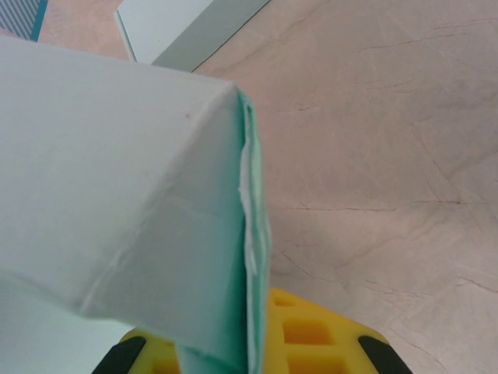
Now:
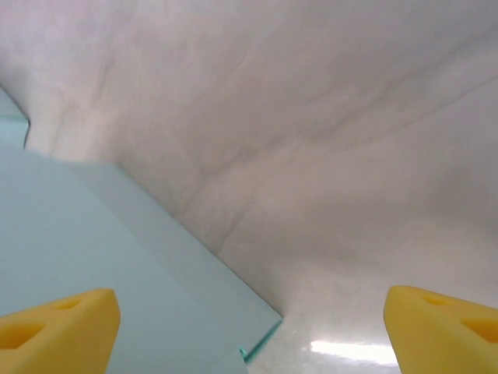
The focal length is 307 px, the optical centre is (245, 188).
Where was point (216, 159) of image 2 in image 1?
out of view
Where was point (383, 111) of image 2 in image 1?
out of view
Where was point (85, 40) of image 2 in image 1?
out of view
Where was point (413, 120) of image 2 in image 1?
out of view
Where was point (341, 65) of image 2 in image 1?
out of view
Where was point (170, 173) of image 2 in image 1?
[472, 69]
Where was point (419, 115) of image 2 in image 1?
out of view
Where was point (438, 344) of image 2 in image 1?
on the gripper
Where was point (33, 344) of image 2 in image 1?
on the gripper
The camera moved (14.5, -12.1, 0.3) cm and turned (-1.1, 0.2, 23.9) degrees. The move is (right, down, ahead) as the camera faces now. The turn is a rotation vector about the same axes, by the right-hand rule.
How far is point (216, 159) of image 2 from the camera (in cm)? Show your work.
In image 1: out of view, so can't triangulate
Depth by eye: about 16.9 cm
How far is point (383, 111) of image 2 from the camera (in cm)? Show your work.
In image 1: out of view, so can't triangulate
Depth by eye: about 12.4 cm
